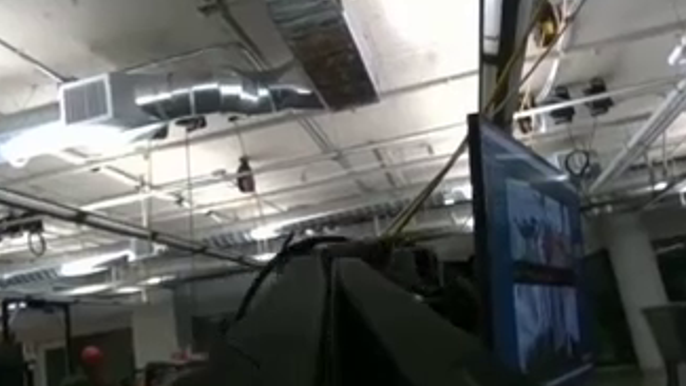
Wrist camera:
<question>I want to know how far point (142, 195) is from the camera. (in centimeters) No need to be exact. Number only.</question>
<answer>507</answer>
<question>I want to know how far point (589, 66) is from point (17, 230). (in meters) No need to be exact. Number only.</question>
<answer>4.07</answer>
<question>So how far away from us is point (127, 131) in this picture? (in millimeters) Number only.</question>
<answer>3439</answer>
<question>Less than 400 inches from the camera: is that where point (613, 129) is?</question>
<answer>Yes</answer>
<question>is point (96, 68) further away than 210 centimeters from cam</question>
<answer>Yes</answer>
